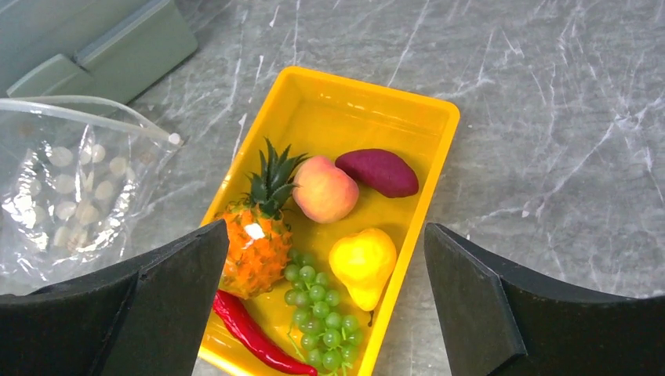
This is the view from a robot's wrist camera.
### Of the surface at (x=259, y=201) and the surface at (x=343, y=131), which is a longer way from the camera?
The surface at (x=343, y=131)

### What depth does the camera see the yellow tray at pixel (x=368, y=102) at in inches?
18 inches

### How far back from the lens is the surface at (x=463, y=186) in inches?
17 inches

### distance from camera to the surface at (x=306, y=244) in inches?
17 inches

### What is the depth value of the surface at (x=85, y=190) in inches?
20 inches

